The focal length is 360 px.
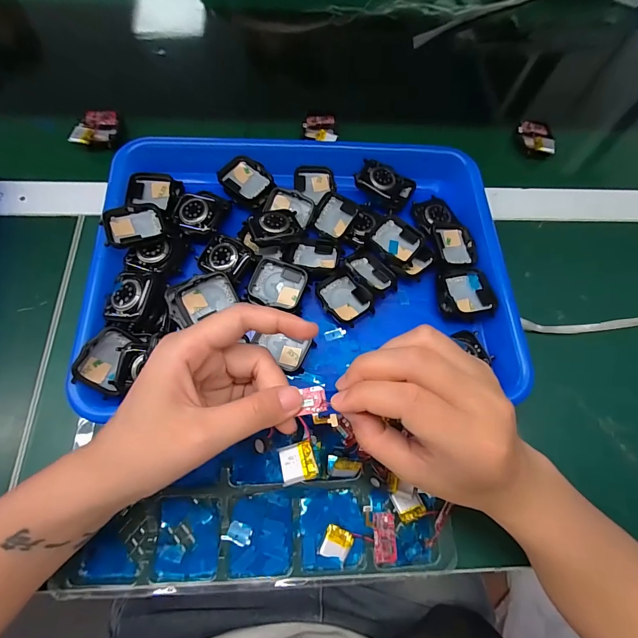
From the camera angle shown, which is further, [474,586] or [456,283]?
[474,586]

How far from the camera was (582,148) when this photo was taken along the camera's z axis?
0.80m

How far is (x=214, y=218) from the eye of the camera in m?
0.29

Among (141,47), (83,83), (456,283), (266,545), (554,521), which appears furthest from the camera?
(141,47)

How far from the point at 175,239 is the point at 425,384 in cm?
23.1

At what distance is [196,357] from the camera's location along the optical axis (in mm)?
183

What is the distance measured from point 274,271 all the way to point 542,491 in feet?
0.75

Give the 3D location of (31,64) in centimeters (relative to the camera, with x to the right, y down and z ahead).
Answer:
(-94.6, -83.6, 117.6)

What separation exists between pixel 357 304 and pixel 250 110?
2019 millimetres

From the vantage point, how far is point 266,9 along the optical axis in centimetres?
68.0

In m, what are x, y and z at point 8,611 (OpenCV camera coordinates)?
(-0.175, 0.165, 0.201)

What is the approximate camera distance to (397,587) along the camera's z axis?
38.8 cm

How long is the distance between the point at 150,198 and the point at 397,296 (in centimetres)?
23.3

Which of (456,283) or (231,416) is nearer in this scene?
(231,416)

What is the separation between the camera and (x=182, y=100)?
1.77 metres

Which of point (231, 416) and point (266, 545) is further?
point (266, 545)

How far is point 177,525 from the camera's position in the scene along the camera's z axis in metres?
0.25

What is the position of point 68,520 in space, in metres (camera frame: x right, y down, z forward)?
(-0.125, 0.100, 0.178)

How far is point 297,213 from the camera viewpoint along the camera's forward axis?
0.32m

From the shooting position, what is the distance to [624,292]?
1.216 feet

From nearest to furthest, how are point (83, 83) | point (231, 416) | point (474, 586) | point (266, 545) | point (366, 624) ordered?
1. point (231, 416)
2. point (266, 545)
3. point (366, 624)
4. point (474, 586)
5. point (83, 83)

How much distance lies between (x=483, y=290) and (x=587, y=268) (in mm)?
202

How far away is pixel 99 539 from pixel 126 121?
189.4 centimetres
